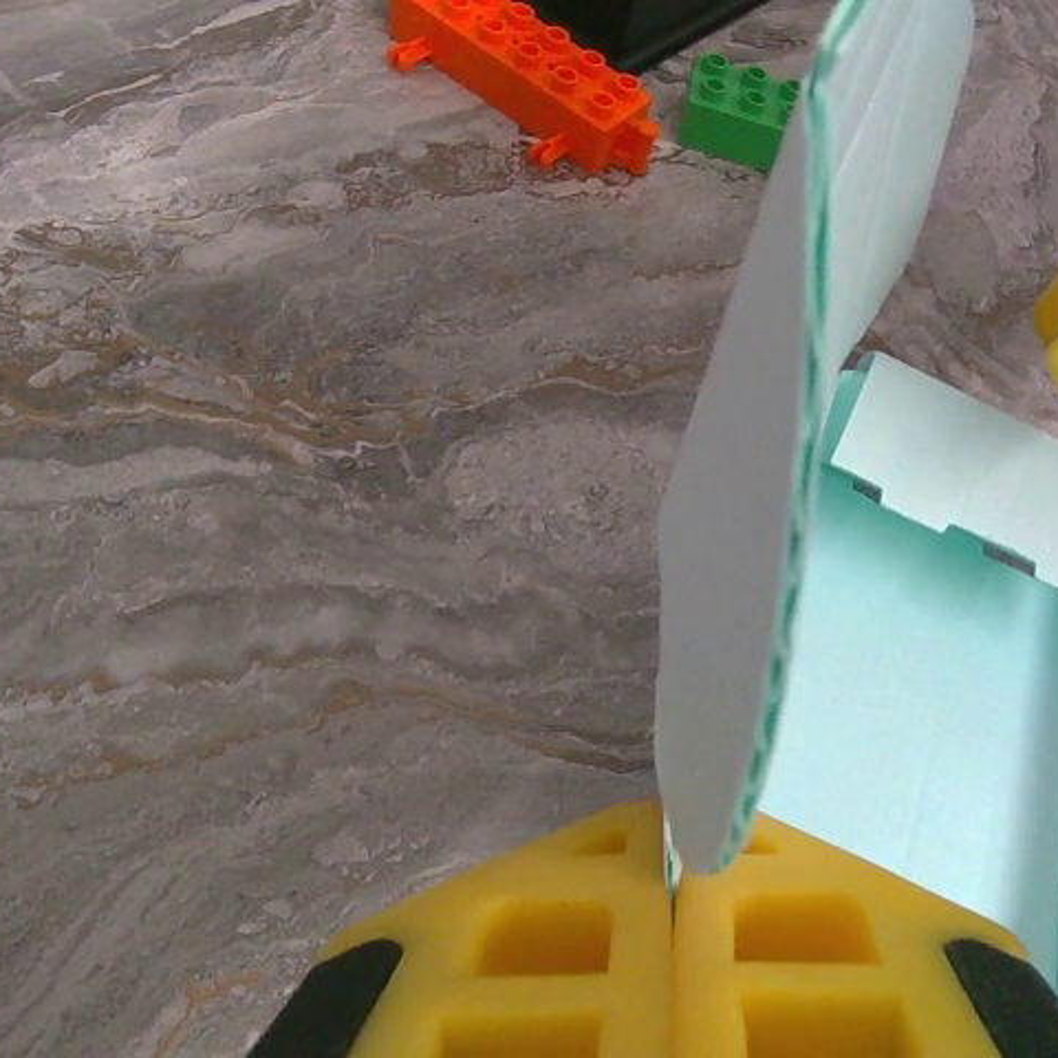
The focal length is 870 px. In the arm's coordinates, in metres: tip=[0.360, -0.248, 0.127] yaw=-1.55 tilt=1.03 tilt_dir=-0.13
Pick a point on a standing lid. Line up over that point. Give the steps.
Standing lid: at (761, 486)
Going straight down, the gripper lands at: (668, 855)
Gap right in the picture ≈ -0.006 m (as if seen from straight overhead; perspective puts the point's pixel right of the landing spot)
Gap up in the picture ≈ 0.013 m
Picture right, in the arm's axes = (cos(yaw), sin(yaw)) = (cos(-1.55), sin(-1.55)) = (0.021, -1.000)
Picture up, in the arm's axes = (-sin(yaw), cos(yaw)) = (1.000, 0.021)
Move = gap right × picture right + gap up × picture up = -0.006 × (0.021, -1.000) + 0.013 × (1.000, 0.021) = (0.013, 0.006) m
New position = tip + move = (0.360, -0.248) + (0.013, 0.006) = (0.373, -0.242) m
Distance to move = √(0.013² + 0.006²) = 0.014 m
Already lined up (within 0.02 m)? 0.014 < 0.02, so yes
